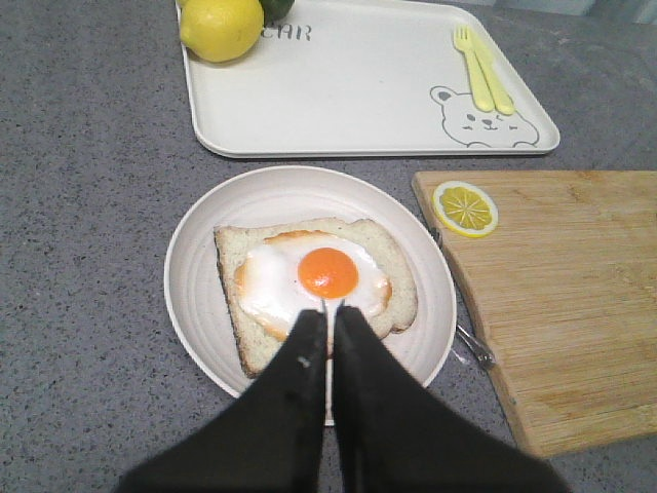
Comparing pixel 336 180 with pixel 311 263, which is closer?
pixel 311 263

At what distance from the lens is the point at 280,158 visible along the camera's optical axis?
434 millimetres

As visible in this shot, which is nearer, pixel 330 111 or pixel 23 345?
pixel 23 345

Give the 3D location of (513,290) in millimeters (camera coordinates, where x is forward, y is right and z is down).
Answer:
(387, 141, 51)

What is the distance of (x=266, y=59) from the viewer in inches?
20.18

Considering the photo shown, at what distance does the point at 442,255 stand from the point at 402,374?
1.078ft

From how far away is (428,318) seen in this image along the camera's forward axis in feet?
1.174

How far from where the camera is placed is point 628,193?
49.9cm

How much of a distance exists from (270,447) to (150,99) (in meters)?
0.426

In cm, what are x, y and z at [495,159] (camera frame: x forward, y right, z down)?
(50.7, 16.7, -6.4)

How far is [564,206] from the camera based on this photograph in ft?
1.529

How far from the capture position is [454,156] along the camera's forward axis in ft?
1.622

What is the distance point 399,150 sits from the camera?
46.4 centimetres

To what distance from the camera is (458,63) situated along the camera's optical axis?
59.6cm

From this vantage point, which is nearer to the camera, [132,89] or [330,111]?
[132,89]

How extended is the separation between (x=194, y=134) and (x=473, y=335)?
276mm

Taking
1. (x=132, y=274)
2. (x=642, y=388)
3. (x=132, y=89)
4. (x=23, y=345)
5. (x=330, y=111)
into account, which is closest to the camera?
(x=23, y=345)

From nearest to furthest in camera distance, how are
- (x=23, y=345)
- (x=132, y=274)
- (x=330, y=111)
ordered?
(x=23, y=345) < (x=132, y=274) < (x=330, y=111)

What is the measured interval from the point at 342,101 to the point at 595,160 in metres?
0.284

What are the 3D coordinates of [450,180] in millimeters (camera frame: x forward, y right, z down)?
(449, 108, -39)

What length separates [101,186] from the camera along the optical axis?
1.220 feet

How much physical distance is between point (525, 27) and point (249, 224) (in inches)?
21.14

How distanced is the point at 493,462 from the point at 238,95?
1.465 ft
